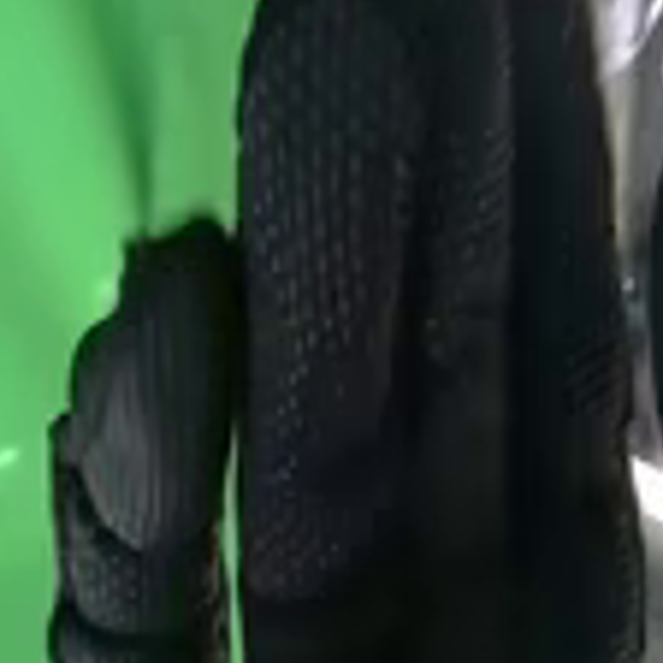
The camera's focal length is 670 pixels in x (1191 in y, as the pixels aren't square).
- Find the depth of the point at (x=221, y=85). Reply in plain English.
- Seen from the camera, the point at (x=221, y=85) lies at a depth of 126.6 centimetres.
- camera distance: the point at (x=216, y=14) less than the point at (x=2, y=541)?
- no
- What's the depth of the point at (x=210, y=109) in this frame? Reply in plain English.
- The depth of the point at (x=210, y=109) is 125.6 centimetres.
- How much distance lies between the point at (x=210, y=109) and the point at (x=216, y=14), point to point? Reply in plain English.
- The point at (x=210, y=109) and the point at (x=216, y=14) are 9.5 centimetres apart.
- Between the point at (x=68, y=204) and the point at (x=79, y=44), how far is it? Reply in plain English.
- The distance separating the point at (x=79, y=44) and the point at (x=68, y=204) is roughly 14.6 centimetres.
